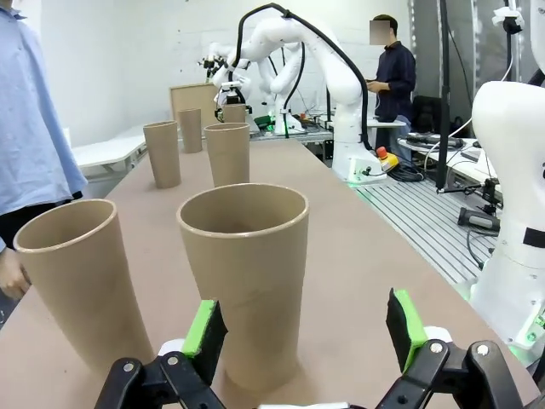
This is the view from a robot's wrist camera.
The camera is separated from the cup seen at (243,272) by 17.1 centimeters.
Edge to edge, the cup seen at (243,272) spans 7.2 centimeters.
